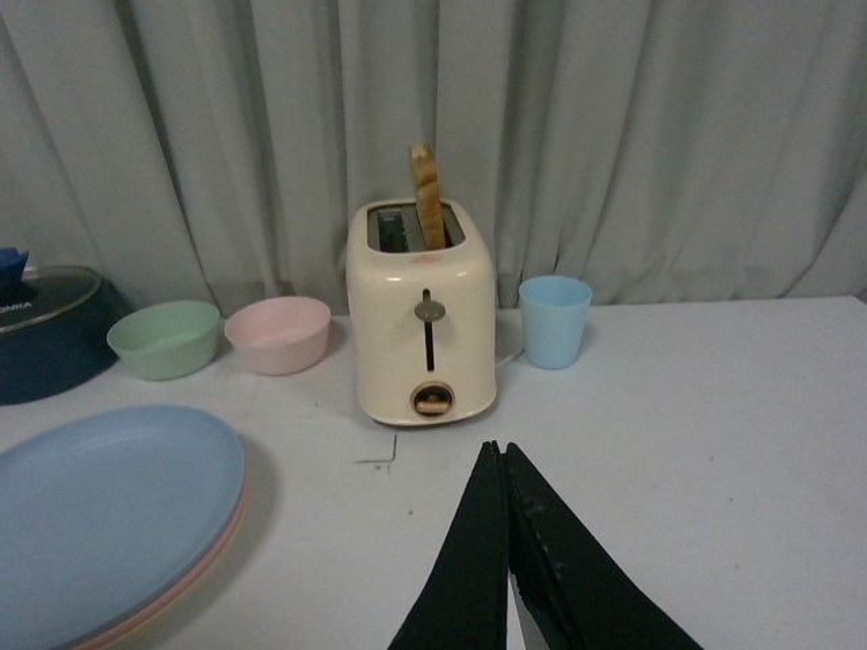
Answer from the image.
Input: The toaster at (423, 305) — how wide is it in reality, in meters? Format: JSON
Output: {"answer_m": 0.126}
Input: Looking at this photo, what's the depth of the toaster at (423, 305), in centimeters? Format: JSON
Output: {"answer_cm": 42.8}
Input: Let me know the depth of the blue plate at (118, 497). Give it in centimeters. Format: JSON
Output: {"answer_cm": 43.6}
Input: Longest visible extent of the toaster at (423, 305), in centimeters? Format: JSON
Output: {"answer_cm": 19.1}
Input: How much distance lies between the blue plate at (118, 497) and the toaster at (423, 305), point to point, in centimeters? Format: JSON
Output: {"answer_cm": 29.4}
